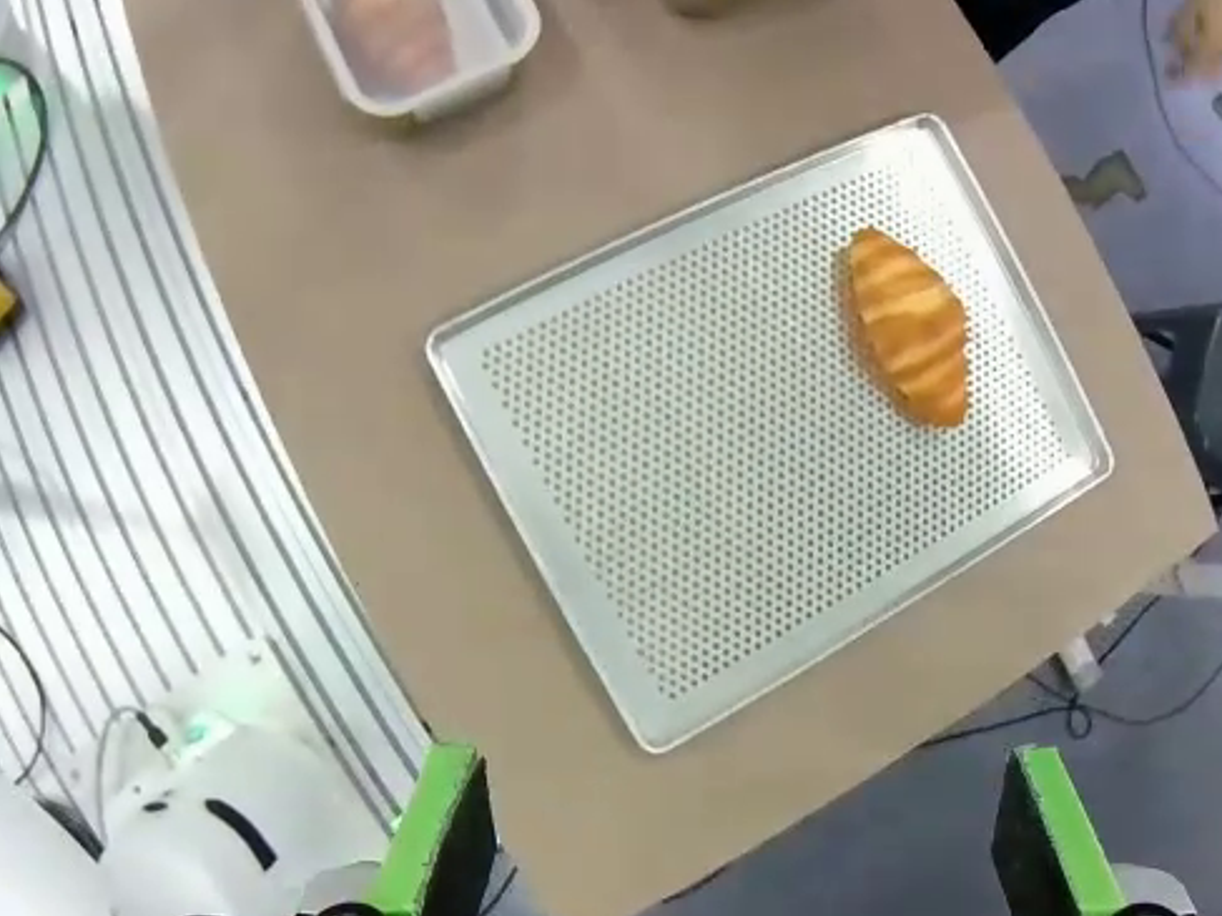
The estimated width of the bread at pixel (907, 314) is 7.2 centimetres.
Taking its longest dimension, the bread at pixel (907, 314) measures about 11.6 centimetres.
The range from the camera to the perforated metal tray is 59.8 centimetres.
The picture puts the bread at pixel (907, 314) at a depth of 58.2 centimetres.
